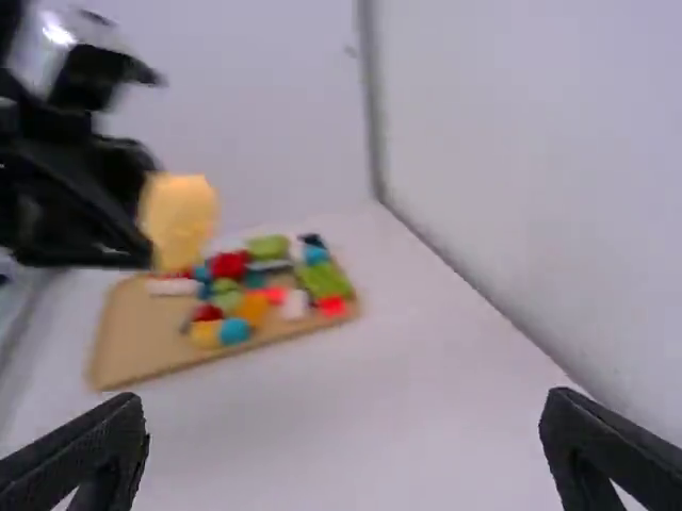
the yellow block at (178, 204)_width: 0.038 m
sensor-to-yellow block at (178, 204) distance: 0.213 m
